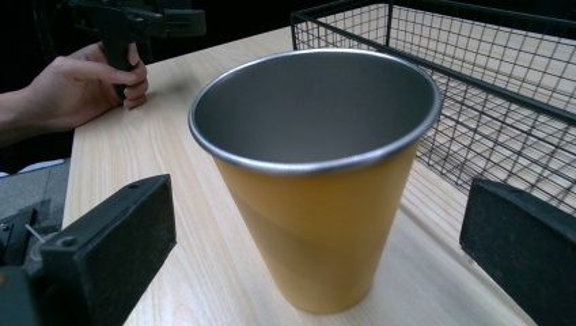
distance from camera to the spot at <143, 112>: 0.359 meters.
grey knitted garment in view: N.
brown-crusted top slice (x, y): Brown-crusted top slice not found.
spatial distance the spot at <447, 272> to the spot at <511, 276>: 0.100 meters.
distance from camera to the cup located at <319, 197>: 0.083 meters.
